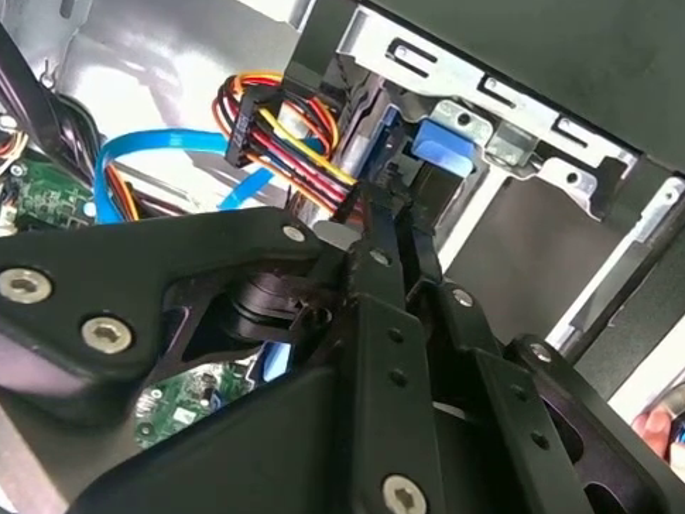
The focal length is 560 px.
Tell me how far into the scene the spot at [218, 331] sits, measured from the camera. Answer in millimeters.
111
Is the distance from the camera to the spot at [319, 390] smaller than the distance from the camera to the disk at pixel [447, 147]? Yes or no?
Yes
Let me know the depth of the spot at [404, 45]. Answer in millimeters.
131
